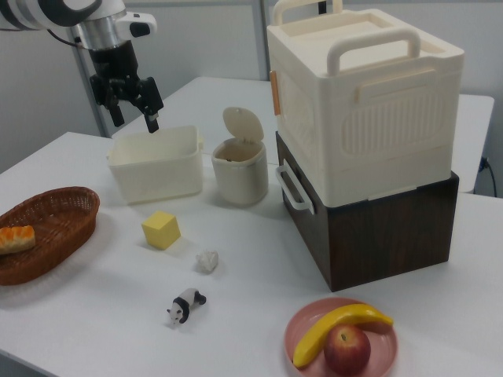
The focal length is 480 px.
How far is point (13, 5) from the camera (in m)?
0.684
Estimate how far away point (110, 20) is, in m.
0.772
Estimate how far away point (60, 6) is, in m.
0.674
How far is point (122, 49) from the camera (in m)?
0.810
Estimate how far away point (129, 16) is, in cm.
79.2
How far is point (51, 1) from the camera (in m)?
0.666
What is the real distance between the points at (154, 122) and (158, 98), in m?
0.049
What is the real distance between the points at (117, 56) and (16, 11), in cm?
16.7
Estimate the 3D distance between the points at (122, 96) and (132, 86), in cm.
4.0
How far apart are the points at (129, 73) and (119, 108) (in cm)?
11.7
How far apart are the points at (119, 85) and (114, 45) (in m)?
0.079
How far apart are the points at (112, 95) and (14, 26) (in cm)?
19.9
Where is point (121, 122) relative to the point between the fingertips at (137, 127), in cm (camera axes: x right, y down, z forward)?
-3.6, -1.2, 2.2
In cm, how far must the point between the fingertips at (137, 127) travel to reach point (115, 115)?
5.0
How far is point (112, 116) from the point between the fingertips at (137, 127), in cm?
5.2
